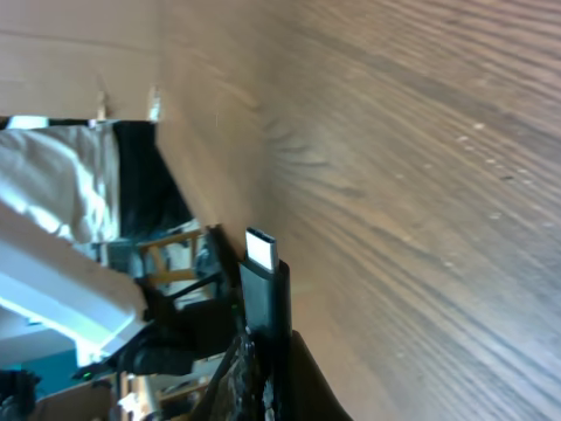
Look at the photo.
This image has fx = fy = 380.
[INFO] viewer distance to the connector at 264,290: 7.9 cm
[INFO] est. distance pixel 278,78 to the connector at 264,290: 32.6 cm
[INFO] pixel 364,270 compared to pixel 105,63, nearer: Pixel 364,270
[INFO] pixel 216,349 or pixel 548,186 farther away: Pixel 216,349
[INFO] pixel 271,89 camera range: 38.5 cm
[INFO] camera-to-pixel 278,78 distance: 37.1 cm
